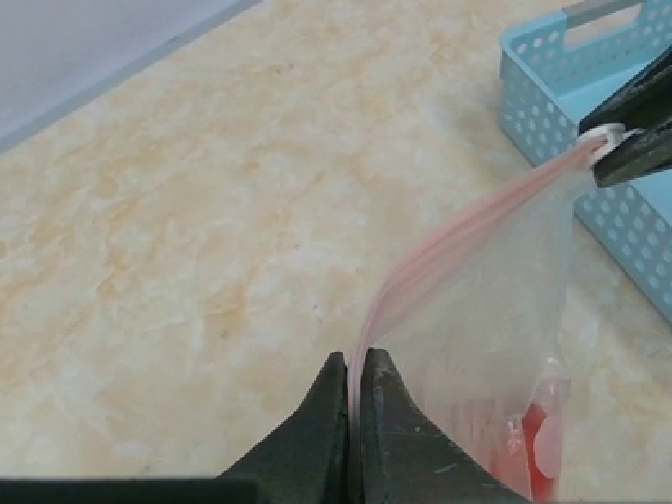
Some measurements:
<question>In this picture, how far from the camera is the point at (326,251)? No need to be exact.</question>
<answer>about 526 millimeters</answer>
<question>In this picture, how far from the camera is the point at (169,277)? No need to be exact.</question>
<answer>about 519 millimeters</answer>
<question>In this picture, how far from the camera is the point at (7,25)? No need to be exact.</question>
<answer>about 575 millimeters</answer>
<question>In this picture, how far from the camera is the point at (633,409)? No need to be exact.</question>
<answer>about 445 millimeters</answer>
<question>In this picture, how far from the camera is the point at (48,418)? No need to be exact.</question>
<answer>about 460 millimeters</answer>
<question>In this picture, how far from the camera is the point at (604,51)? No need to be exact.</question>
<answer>about 590 millimeters</answer>
